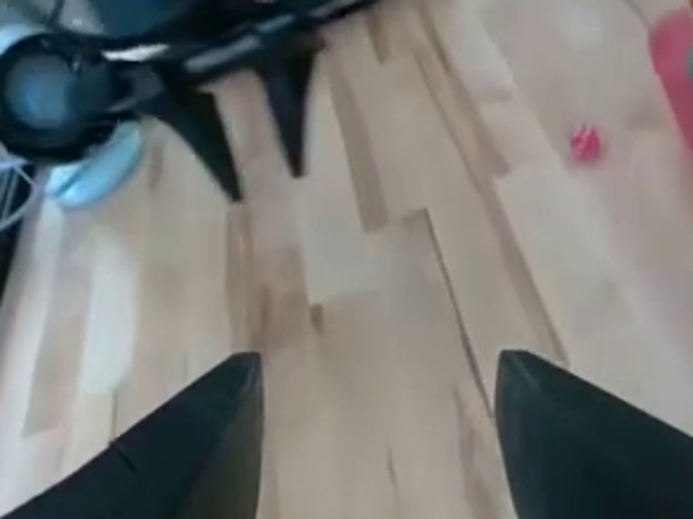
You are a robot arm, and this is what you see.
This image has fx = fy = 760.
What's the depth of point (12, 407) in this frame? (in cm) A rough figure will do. 53 cm
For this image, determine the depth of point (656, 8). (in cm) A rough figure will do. 53 cm
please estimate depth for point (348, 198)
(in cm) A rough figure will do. 53 cm
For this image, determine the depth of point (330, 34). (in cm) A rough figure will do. 68 cm
